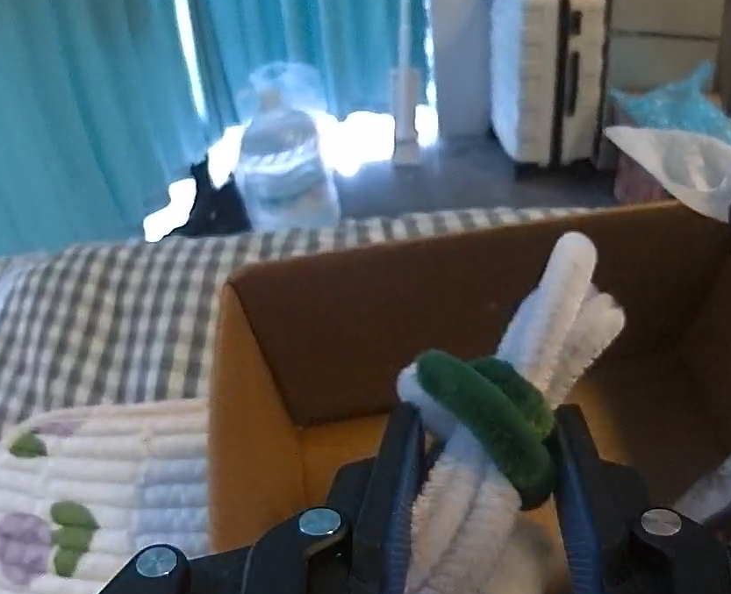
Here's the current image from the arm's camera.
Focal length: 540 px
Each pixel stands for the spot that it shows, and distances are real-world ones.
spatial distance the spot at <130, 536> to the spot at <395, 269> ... 19.1 centimetres
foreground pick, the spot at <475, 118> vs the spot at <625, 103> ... The spot at <625, 103>
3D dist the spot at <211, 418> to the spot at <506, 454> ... 8.5 centimetres
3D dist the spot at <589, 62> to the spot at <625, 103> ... 19.6 centimetres
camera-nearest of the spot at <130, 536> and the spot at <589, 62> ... The spot at <130, 536>
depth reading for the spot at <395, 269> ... 18.8 centimetres
